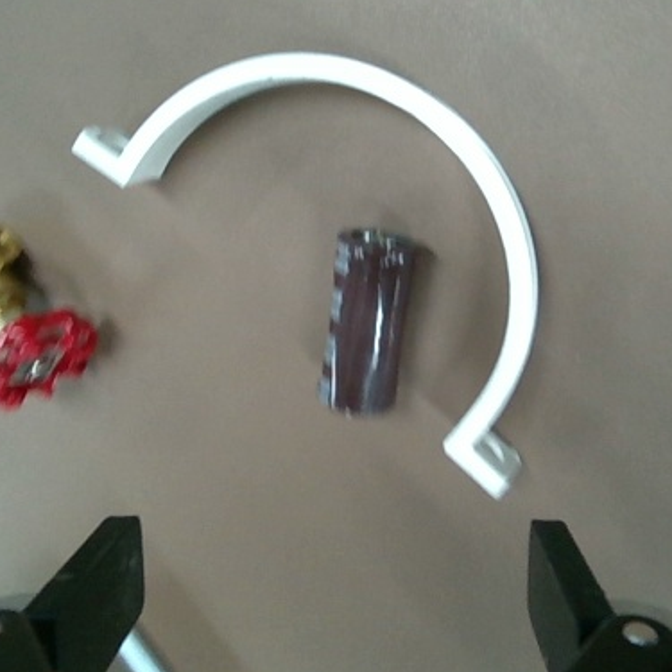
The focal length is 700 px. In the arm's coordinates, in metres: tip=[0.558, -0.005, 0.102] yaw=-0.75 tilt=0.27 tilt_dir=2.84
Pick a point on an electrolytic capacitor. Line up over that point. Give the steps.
Electrolytic capacitor: at (370, 321)
Where the gripper would land: (419, 403)
Gap right in the image ≈ -0.012 m
Gap up in the image ≈ 0.038 m
Image right, in the arm's axes = (cos(yaw), sin(yaw)) = (cos(-0.75), sin(-0.75)) = (0.732, -0.682)
Image up, in the arm's axes = (-sin(yaw), cos(yaw)) = (0.682, 0.732)
Move = gap right · image right + gap up · image up = -0.012 · (0.732, -0.682) + 0.038 · (0.682, 0.732) = (0.017, 0.036) m
Goal = tip + move = (0.558, -0.005) + (0.017, 0.036) = (0.575, 0.031) m
Length of the move = √(0.017² + 0.036²) = 0.040 m
Already lined up (within 0.02 m)? 0.040 ≥ 0.02, so no
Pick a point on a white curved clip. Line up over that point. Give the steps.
White curved clip: at (495, 199)
Where the gripper would land: (419, 403)
Gap right in the image ≈ 0.029 m
Gap up in the image ≈ 0.079 m
Image right, in the arm's axes = (cos(yaw), sin(yaw)) = (cos(-0.75), sin(-0.75)) = (0.732, -0.682)
Image up, in the arm's axes = (-sin(yaw), cos(yaw)) = (0.682, 0.732)
Move = gap right · image right + gap up · image up = 0.029 · (0.732, -0.682) + 0.079 · (0.682, 0.732) = (0.075, 0.038) m
Goal = tip + move = (0.558, -0.005) + (0.075, 0.038) = (0.633, 0.033) m
Length of the move = √(0.075² + 0.038²) = 0.084 m
Already lined up (within 0.02 m)? 0.084 ≥ 0.02, so no
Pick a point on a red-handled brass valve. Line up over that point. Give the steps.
Red-handled brass valve: at (8, 332)
Where the gripper would land: (419, 403)
Gap right in the image ≈ -0.147 m
Gap up in the image ≈ 0.033 m
Image right, in the arm's axes = (cos(yaw), sin(yaw)) = (cos(-0.75), sin(-0.75)) = (0.732, -0.682)
Image up, in the arm's axes = (-sin(yaw), cos(yaw)) = (0.682, 0.732)
Move = gap right · image right + gap up · image up = -0.147 · (0.732, -0.682) + 0.033 · (0.682, 0.732) = (-0.085, 0.124) m
Goal = tip + move = (0.558, -0.005) + (-0.085, 0.124) = (0.473, 0.119) m
Length of the move = √((-0.085)² + 0.124²) = 0.150 m
Already lined up (within 0.02 m)? 0.150 ≥ 0.02, so no
